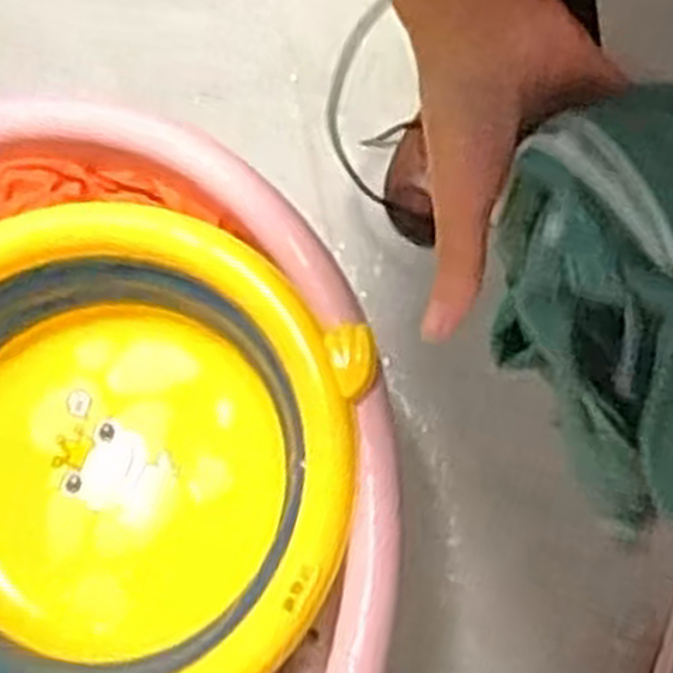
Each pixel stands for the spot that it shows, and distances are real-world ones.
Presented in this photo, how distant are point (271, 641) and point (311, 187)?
0.480m

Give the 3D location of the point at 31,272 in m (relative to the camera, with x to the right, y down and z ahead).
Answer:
(-0.178, -0.039, 0.647)

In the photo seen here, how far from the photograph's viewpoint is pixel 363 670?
1.863 feet

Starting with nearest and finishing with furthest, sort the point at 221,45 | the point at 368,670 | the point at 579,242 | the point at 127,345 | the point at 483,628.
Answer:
the point at 579,242 < the point at 368,670 < the point at 127,345 < the point at 483,628 < the point at 221,45

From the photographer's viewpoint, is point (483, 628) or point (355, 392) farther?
point (483, 628)

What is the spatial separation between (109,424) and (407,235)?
34.6 cm

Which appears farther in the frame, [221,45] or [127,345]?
[221,45]

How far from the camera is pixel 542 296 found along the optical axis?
14.45 inches

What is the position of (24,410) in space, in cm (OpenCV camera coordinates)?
(-19.6, 4.5, 70.5)

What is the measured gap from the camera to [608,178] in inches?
13.74

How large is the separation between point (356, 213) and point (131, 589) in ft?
1.336

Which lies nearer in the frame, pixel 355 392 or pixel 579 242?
pixel 579 242

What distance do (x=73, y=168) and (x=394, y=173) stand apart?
32.1 cm

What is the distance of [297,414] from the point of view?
0.632 m

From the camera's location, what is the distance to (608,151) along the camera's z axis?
349 mm

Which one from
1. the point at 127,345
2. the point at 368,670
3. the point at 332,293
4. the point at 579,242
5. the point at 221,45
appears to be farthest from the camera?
the point at 221,45

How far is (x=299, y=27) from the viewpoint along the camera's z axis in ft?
3.257

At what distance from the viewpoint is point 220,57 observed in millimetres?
1012

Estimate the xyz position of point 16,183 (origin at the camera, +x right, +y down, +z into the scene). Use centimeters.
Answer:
(-20.7, -10.0, 71.2)

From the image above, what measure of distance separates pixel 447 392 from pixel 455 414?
0.066ft

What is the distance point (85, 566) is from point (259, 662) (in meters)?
0.154

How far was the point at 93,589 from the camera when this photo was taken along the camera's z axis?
0.672 meters

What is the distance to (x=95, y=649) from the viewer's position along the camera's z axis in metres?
0.657
